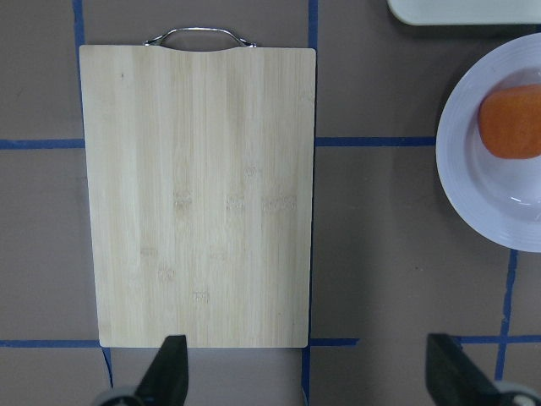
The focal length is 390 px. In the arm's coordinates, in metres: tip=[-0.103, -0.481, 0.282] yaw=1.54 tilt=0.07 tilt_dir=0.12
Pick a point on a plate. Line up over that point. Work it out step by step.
Plate: at (494, 192)
Going straight down, the gripper lands at: (281, 212)
Error right in the image ≈ 0.234 m
Error up in the image ≈ 0.020 m
Image right, in the arm's axes = (cos(yaw), sin(yaw)) = (cos(1.54), sin(1.54)) = (0.031, 1.000)
Image up, in the arm's axes = (-sin(yaw), cos(yaw)) = (-1.000, 0.031)
Move = error right × image right + error up × image up = 0.234 × (0.031, 1.000) + 0.020 × (-1.000, 0.031) = (-0.013, 0.235) m
Goal = tip + move = (-0.103, -0.481) + (-0.013, 0.235) = (-0.116, -0.246) m
Distance to move = √((-0.013)² + 0.235²) = 0.235 m
Lined up before the move (within 0.02 m)? 0.235 ≥ 0.02, so no
